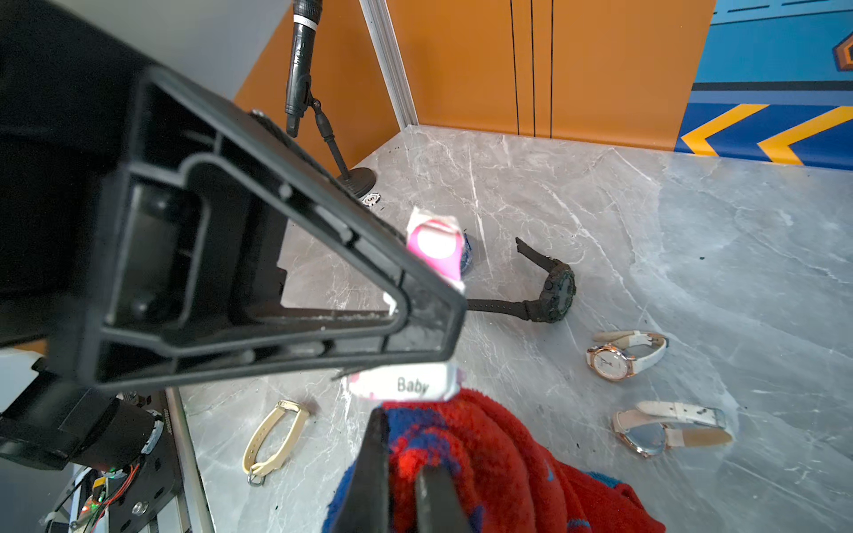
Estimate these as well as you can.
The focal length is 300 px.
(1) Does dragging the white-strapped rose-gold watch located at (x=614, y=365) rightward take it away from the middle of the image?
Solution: yes
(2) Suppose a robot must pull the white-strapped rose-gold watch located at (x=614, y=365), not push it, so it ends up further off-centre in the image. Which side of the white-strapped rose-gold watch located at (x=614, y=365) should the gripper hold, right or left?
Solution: right
